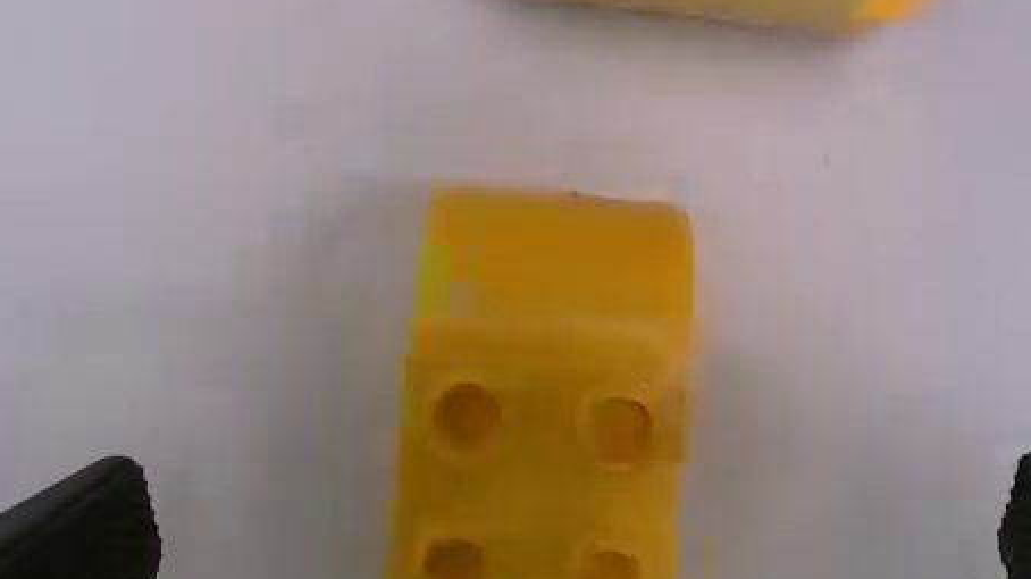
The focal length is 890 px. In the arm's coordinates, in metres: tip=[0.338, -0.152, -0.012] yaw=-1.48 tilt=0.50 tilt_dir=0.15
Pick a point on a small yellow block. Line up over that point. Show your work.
Small yellow block: at (530, 557)
Going straight down, the gripper lands at: (582, 500)
Error right in the picture: about -0.006 m
Error up in the picture: about -0.007 m
Picture right, in the arm's axes = (cos(yaw), sin(yaw)) = (cos(-1.48), sin(-1.48)) = (0.091, -0.996)
Picture up, in the arm's axes = (-sin(yaw), cos(yaw)) = (0.996, 0.091)
Move = error right * picture right + error up * picture up = -0.006 * (0.091, -0.996) + (-0.007) * (0.996, 0.091) = (-0.008, 0.005) m
Goal = tip + move = (0.338, -0.152) + (-0.008, 0.005) = (0.330, -0.147) m
Length of the move = sqrt((-0.008)^2 + 0.005^2) = 0.009 m
Lined up to begin with (within 0.02 m)? 0.009 < 0.02, so yes
